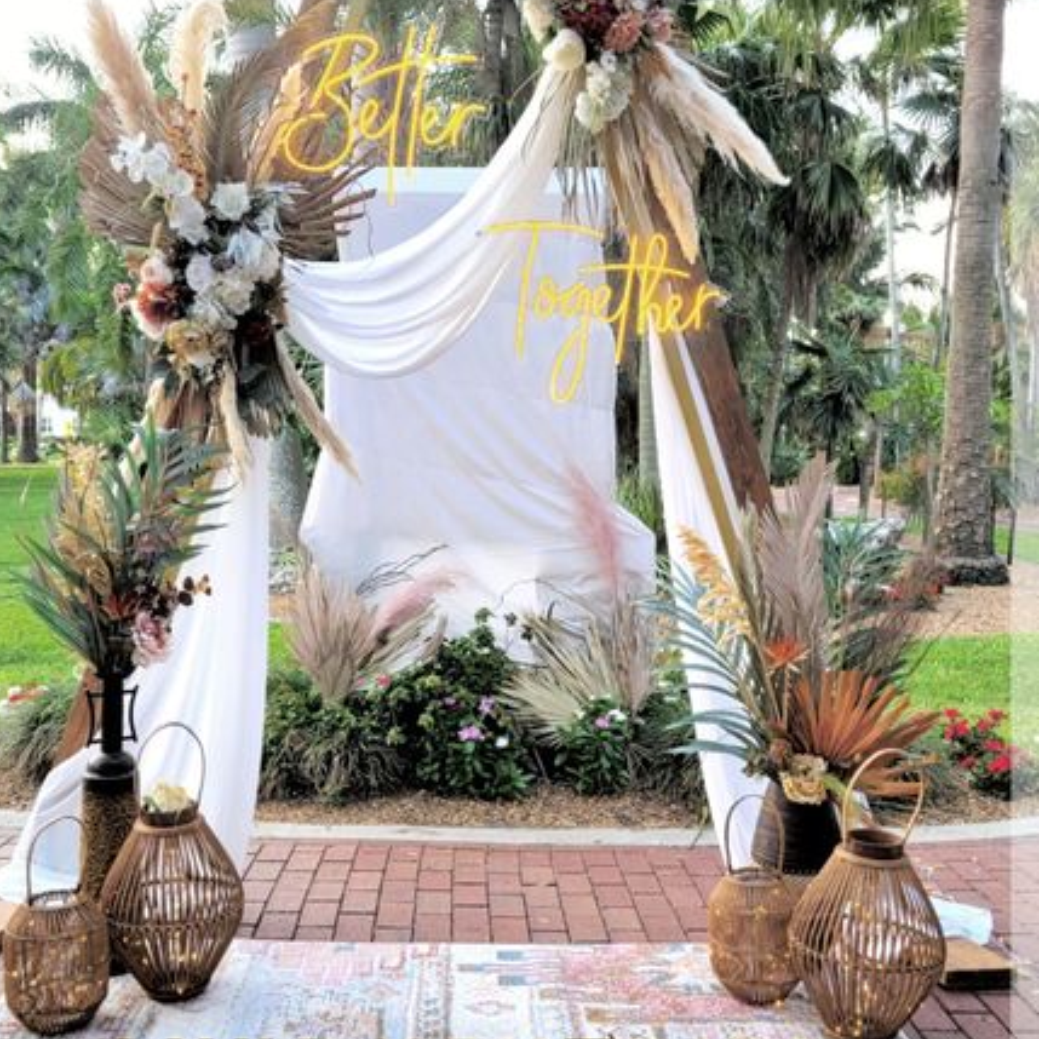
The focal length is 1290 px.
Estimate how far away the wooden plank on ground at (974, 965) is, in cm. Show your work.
Edge pixels: (944, 970), (1014, 970)
Real size ≈ 19.7 cm
Size in the image = 1014 - 944 = 70 px
Distance = focal length · real size / size in the image = 1290 · 19.7 / 70 = 363.0 cm
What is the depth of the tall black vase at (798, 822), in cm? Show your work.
Edge pixels: (826, 798), (802, 877)
Real size ≈ 22.2 cm
Size in the image = √((826 - 802)² + (877 - 798)²) = 83 px
Distance = focal length · real size / size in the image = 1290 · 22.2 / 83 = 345.0 cm
